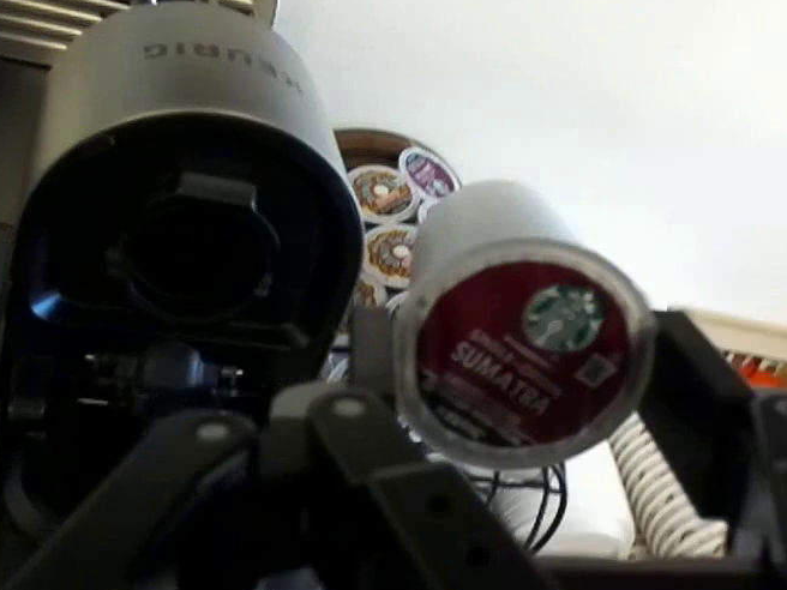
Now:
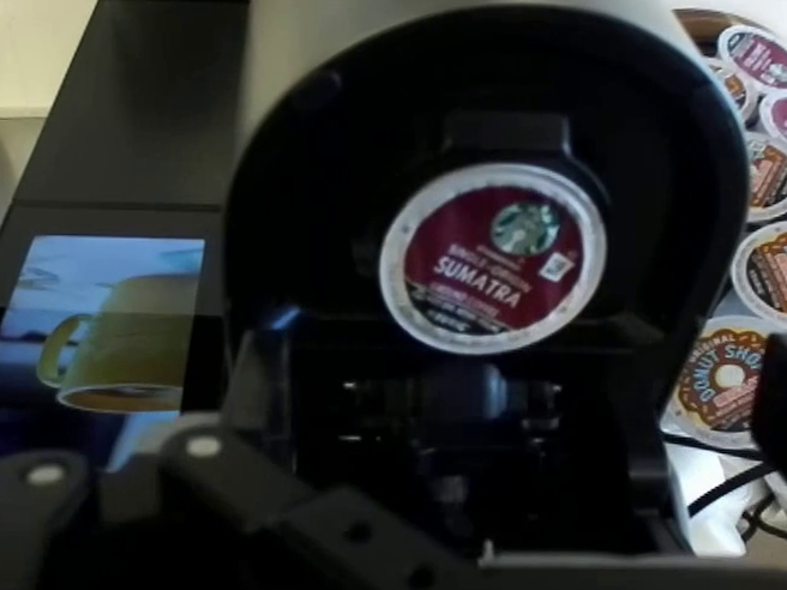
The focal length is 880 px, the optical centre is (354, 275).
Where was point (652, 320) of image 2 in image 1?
[304, 329]
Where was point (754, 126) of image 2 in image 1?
[412, 223]
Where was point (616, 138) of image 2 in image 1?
[285, 205]
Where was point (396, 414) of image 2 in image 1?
[122, 380]
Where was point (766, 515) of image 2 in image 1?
hidden
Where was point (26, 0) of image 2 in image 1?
out of view
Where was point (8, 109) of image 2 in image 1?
out of view
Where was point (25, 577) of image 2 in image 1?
on the gripper
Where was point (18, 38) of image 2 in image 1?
out of view
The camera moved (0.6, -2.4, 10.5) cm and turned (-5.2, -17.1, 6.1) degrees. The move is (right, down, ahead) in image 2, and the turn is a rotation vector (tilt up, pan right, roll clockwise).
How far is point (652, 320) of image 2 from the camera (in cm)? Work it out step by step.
Match in image 1: (304, 329)
Lens distortion: small
With the camera's turn undone = (304, 329) rotated by (5.2, 17.1, -6.1) degrees = (572, 240)
Disparity in x = 572 − 652 = -80 px
Pixels from centre = 572 − 354 = 218 px
Depth = (focal length × move right − pixels from centre × move ahead) / disparity = (880 × 0.6 − 218 × 10.5) / (-80) = (528 − 2289) / (-80) = -1761 / (-80) = 22.0 cm
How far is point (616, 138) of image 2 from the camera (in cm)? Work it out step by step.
Match in image 1: (285, 205)
Lens distortion: small
With the camera's turn undone = (285, 205) rotated by (5.2, 17.1, -6.1) degrees = (540, 115)
Disparity in x = 540 − 616 = -76 px
Pixels from centre = 540 − 354 = 186 px
Depth = (focal length × move right − pixels from centre × move ahead) / disparity = (880 × 0.6 − 186 × 10.5) / (-76) = (528 − 1953) / (-76) = -1425 / (-76) = 18.8 cm
